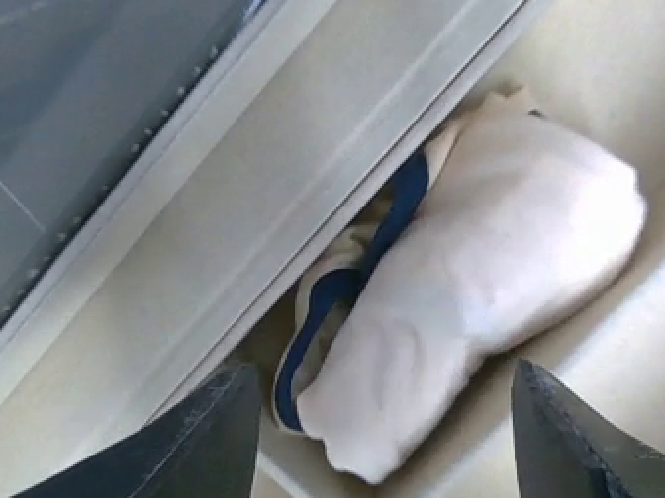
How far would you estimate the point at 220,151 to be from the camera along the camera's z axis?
0.547 ft

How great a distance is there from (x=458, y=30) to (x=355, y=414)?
0.086 m

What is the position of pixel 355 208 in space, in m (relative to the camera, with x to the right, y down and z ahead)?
(0.005, -0.009, 0.170)

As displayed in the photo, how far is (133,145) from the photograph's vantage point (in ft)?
0.504

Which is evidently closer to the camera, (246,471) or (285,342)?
(246,471)

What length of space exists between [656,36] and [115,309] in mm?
151

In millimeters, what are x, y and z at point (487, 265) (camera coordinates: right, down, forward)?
(35, 4, 172)

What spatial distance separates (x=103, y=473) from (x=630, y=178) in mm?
129

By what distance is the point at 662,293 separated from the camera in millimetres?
204

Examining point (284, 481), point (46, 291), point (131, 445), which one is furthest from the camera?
point (284, 481)

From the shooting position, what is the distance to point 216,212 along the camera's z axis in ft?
0.558

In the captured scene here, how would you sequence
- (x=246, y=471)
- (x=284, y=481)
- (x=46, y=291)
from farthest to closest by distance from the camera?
(x=284, y=481) → (x=46, y=291) → (x=246, y=471)

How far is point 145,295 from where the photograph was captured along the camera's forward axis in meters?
0.175

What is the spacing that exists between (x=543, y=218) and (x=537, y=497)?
0.071 meters

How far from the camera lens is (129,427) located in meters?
0.183

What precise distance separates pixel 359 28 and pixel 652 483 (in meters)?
0.109

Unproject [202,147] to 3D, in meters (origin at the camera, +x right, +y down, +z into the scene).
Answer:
(-0.027, -0.021, 0.164)

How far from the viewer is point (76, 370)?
17.8cm

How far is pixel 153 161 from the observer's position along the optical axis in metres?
0.155

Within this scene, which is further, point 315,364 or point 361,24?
point 315,364

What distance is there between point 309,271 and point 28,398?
71mm

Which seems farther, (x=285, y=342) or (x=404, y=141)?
(x=285, y=342)

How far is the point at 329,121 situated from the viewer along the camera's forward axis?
16.6 centimetres
